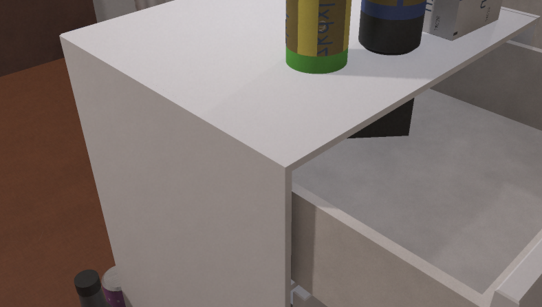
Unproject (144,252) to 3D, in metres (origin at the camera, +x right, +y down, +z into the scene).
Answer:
(-0.135, 0.105, 0.576)

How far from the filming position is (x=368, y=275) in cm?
32.8

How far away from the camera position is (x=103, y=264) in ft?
3.312

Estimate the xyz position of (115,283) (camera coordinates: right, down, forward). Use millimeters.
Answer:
(-227, 190, 795)

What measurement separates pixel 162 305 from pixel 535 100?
44.8 cm

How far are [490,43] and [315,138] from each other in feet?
0.726

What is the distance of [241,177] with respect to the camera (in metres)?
0.369

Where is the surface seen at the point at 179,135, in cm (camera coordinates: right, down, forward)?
(-6.9, -1.4, 40.8)

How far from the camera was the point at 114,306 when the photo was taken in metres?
0.809

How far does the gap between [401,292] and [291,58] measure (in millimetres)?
206

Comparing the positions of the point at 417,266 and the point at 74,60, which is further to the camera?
the point at 74,60

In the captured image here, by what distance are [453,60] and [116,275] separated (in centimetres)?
58.4

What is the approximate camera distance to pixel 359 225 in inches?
12.71

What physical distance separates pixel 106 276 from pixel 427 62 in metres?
0.579

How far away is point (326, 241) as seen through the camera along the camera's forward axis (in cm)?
34.5

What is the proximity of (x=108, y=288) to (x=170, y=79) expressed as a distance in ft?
1.549

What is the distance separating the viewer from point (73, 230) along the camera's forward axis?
3.570 feet

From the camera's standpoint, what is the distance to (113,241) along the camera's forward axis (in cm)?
64.0

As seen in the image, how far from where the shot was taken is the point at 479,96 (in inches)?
23.11
